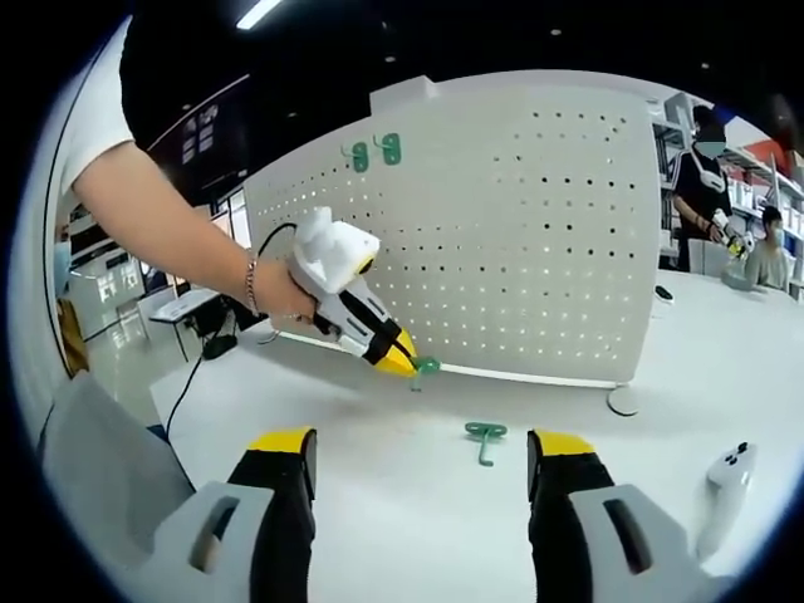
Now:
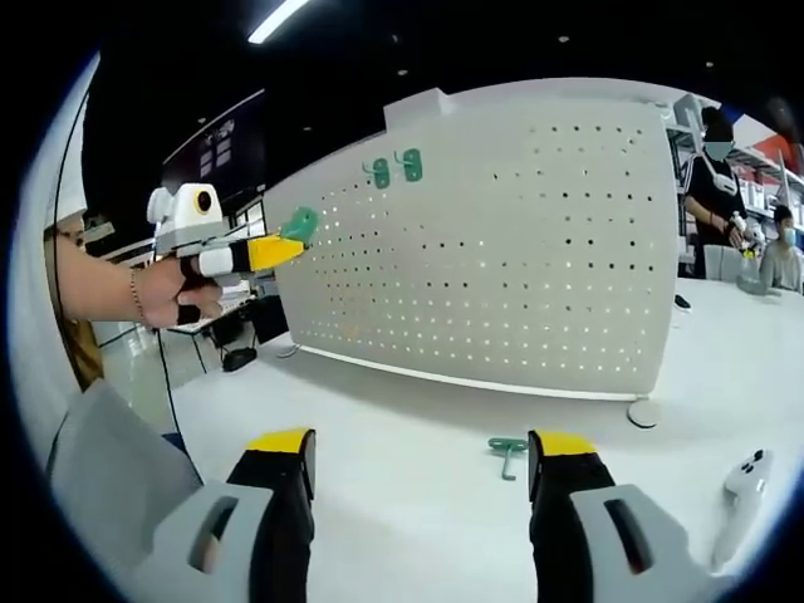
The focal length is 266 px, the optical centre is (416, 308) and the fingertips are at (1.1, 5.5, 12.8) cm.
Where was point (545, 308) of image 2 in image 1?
[523, 293]
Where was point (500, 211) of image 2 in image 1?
[479, 195]
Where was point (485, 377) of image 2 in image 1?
[462, 362]
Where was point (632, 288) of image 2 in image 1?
[612, 274]
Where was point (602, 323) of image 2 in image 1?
[581, 309]
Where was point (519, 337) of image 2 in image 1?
[496, 321]
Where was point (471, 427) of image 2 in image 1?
[449, 412]
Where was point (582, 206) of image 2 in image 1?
[562, 192]
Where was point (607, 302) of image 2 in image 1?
[586, 288]
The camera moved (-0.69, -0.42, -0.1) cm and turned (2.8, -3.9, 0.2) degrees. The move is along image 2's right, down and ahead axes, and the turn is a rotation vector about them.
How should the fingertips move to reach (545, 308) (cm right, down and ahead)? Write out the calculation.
Match in image 1: (523, 293)
Lens distortion: small
With the camera's turn undone = (523, 293) rotated by (-2.8, 3.9, -0.2) degrees = (544, 305)
Disparity in y = 305 − 308 = -3 px, too small to triangulate
Depth by eye ≈ 28.9 cm
Right of the camera ≈ 15.3 cm
Down from the camera ≈ 0.0 cm
From the fingertips = (right, down, depth) − fingertips = (15.3, 0.0, 28.9) − (1.1, 5.5, 12.8) = (14.2, -5.5, 16.1) cm
Between the fingers? no
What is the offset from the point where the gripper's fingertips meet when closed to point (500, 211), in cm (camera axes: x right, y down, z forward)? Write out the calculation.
Match in image 1: (479, 195)
Lens distortion: small
With the camera's turn undone = (479, 195) rotated by (-2.8, 3.9, -0.2) degrees = (497, 208)
Disparity in x = 497 − 500 = -3 px, too small to triangulate
Depth by eye ≈ 27.9 cm
Right of the camera ≈ 9.6 cm
Down from the camera ≈ -11.1 cm
From the fingertips = (right, down, depth) − fingertips = (9.6, -11.1, 27.9) − (1.1, 5.5, 12.8) = (8.5, -16.6, 15.1) cm
Between the fingers? no
